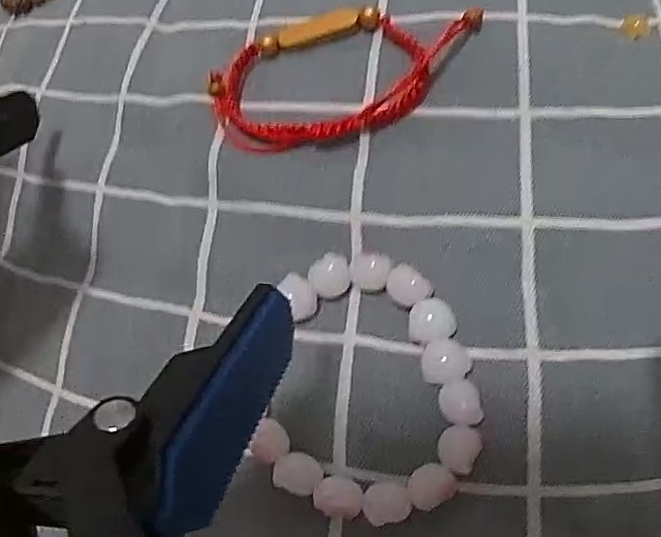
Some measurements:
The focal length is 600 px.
Input: Compared with the spot at pixel <507, 284>, is the spot at pixel <189, 87> farther from the camera?
A. No
B. Yes
Output: B. Yes
Input: If I drew a straight line from the spot at pixel <79, 224> to the spot at pixel <454, 331>, how long would it be?
A. 5.3 inches
B. 11.2 inches
Output: A. 5.3 inches
Input: Depth to the spot at pixel <428, 195>, please.
A. 12.9 inches
B. 6.7 inches
Output: B. 6.7 inches
Input: What's the z-distance of the spot at pixel <15, 375> from the camera?
A. 22.6 inches
B. 13.0 inches
C. 7.4 inches
D. 4.3 inches
Output: C. 7.4 inches
Input: What's the distance from my viewpoint to the spot at pixel <79, 224>?
A. 4.1 inches
B. 8.0 inches
Output: B. 8.0 inches
